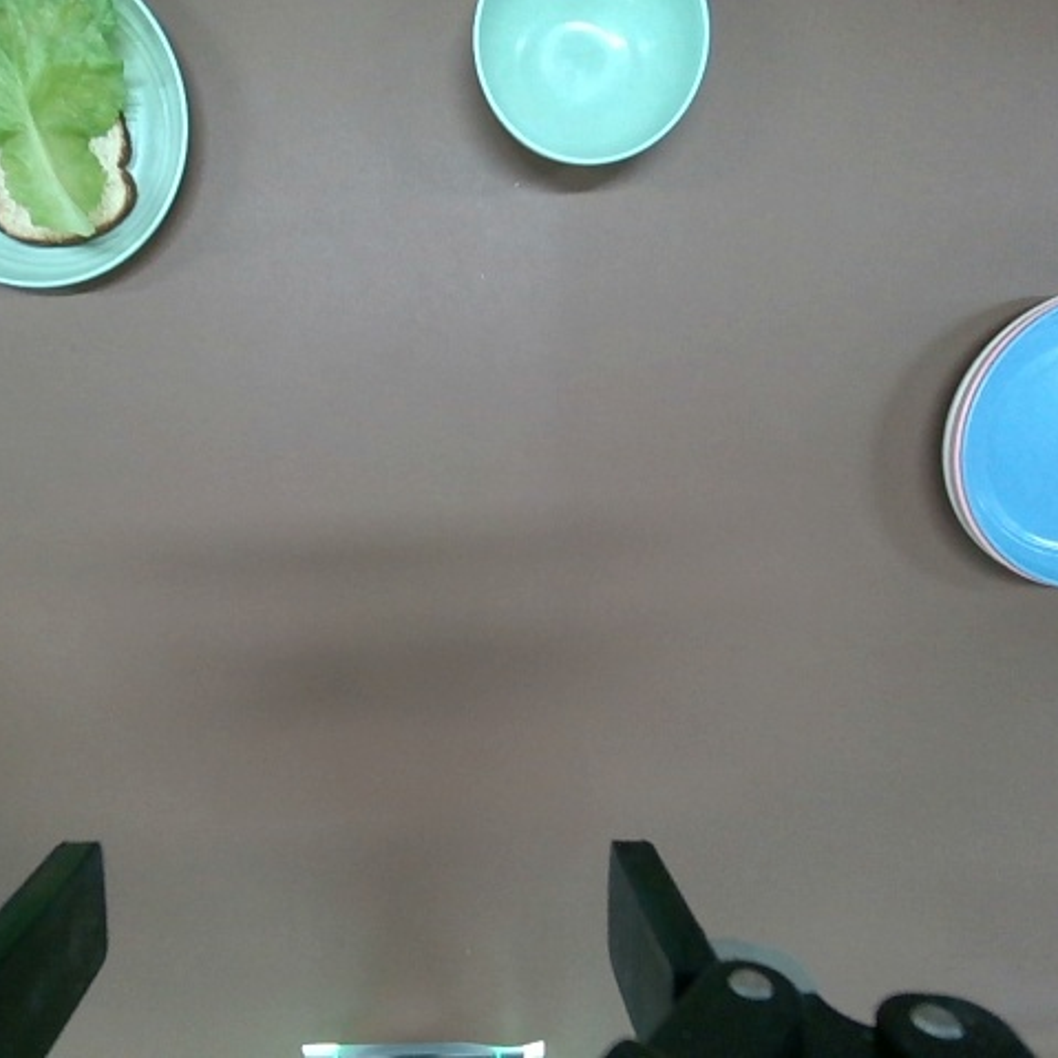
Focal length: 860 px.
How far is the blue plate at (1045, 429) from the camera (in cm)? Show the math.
Actual size: about 17.8 cm
Opposite edges: (1027, 312), (1027, 579)
Size in pixels = 579 - 312 = 267 px
Depth = focal length * actual size / size in pixels = 860 * 17.8 / 267 = 57.3 cm
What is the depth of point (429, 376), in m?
0.57
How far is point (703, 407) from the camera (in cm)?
57.8
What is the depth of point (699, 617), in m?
0.61
